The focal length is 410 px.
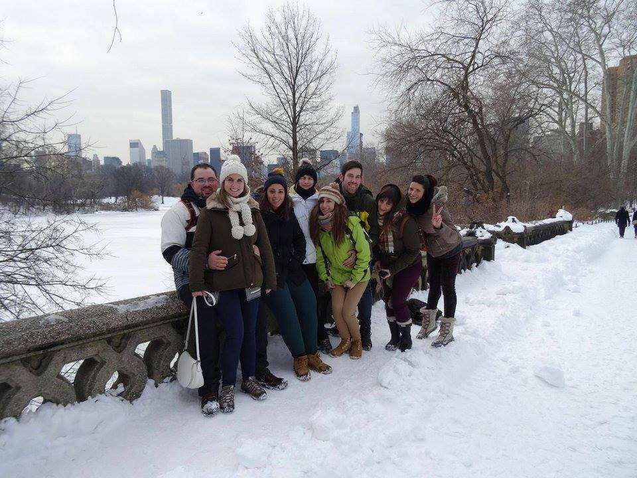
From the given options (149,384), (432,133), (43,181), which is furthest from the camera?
(432,133)

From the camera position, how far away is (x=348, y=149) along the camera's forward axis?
1895 cm

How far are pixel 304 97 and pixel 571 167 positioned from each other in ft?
81.3

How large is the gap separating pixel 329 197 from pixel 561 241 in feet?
42.5

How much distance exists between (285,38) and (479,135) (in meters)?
10.5

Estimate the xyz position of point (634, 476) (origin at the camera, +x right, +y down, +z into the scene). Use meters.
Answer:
(1.99, 1.49, 2.59)

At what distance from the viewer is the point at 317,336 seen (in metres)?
4.21

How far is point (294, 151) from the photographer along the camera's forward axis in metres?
16.8

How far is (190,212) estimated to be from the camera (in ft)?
11.2

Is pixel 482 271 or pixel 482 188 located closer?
pixel 482 271

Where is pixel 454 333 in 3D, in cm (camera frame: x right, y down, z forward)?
(161, 112, 486)

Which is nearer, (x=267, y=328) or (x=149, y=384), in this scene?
(x=149, y=384)

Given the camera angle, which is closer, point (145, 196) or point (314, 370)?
point (314, 370)

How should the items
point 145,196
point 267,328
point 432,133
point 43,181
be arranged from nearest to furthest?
point 267,328
point 43,181
point 432,133
point 145,196

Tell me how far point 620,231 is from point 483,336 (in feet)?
68.3

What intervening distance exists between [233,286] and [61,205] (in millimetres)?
7010

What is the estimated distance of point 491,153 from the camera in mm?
23172

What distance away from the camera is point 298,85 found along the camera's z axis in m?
17.5

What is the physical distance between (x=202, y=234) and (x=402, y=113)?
1970 cm

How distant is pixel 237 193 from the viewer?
3.32 meters

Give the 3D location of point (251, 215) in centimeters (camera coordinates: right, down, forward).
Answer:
(-54, -19, 333)

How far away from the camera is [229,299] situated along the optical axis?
3215 mm

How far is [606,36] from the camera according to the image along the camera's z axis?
1286 inches
